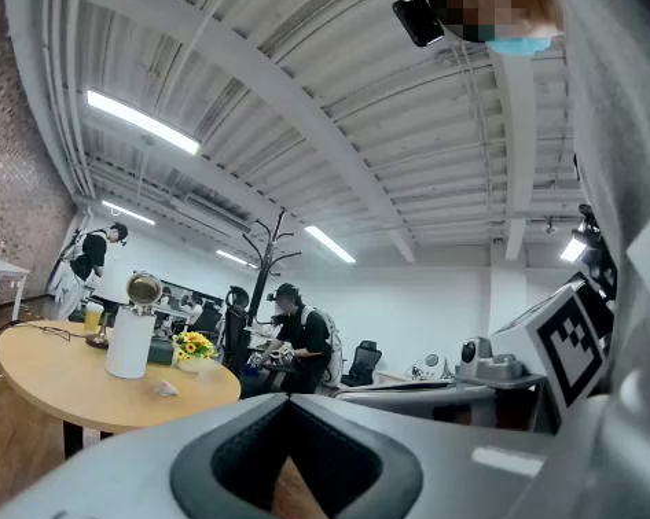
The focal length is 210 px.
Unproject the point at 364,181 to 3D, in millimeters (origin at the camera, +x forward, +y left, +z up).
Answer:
(2418, -471, 899)

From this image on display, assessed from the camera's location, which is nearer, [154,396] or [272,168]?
[154,396]

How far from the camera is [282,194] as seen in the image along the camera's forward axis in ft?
10.60

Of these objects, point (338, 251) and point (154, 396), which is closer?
point (154, 396)

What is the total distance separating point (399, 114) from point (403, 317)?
9.833 feet

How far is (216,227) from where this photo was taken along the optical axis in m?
3.89

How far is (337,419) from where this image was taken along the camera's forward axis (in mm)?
71

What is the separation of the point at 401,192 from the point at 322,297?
107.48 inches

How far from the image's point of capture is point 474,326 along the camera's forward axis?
113.04 inches

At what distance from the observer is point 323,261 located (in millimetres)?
4952

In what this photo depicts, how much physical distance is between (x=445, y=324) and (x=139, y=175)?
19.230 feet

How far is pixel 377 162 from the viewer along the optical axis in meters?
2.35

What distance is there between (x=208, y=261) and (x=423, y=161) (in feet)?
16.70

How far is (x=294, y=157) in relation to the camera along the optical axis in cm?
247.8

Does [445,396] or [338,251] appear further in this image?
[338,251]

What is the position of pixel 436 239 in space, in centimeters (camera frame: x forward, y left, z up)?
(352.9, -191.9, 37.5)

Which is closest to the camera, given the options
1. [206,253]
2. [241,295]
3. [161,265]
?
[241,295]

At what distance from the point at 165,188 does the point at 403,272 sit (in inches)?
185.03

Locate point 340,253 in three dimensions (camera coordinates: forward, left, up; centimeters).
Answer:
(338.0, -24.4, 10.2)

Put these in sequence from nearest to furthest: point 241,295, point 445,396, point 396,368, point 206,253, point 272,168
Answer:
point 445,396
point 241,295
point 272,168
point 396,368
point 206,253

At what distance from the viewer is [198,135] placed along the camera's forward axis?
7.133 feet

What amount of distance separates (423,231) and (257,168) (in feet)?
8.97

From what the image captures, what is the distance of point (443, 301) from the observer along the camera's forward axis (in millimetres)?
3291
